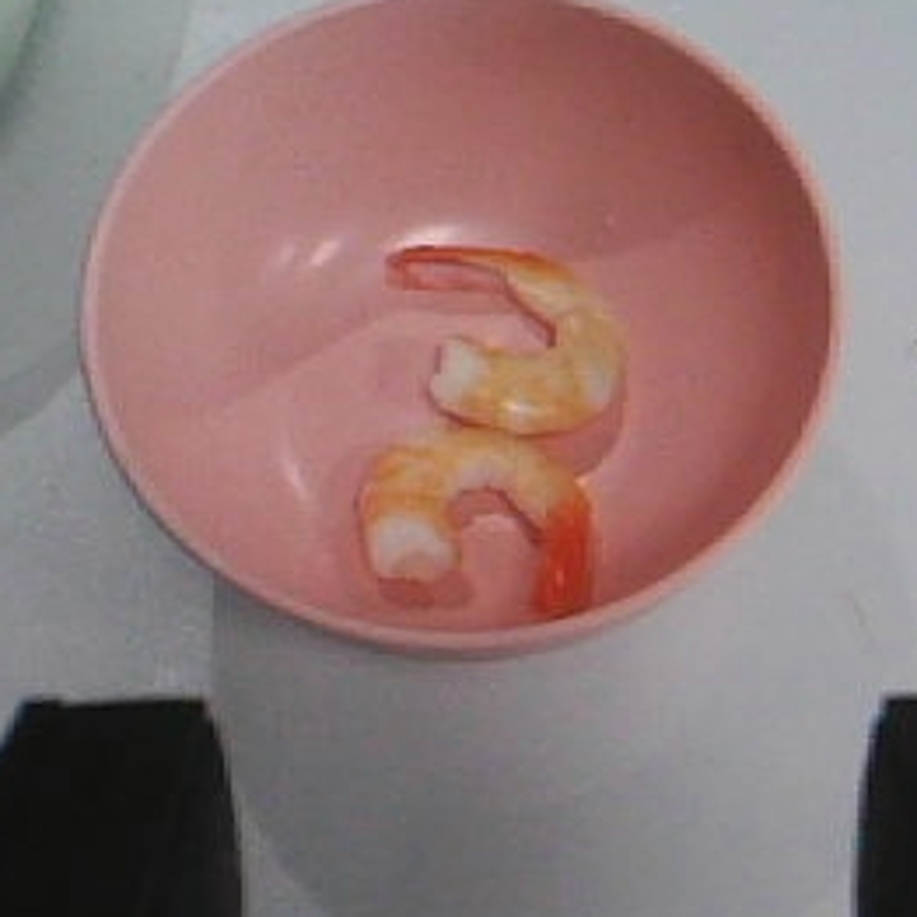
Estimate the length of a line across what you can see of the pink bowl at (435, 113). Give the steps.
Real span ≈ 13.2 cm
Opposite edges: (99, 226), (819, 406)
Apparent span = √((819 − 99)² + (406 − 226)²) = 742 px
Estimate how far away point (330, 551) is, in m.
0.334
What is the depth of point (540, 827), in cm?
32.4
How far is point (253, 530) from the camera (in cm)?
32.9
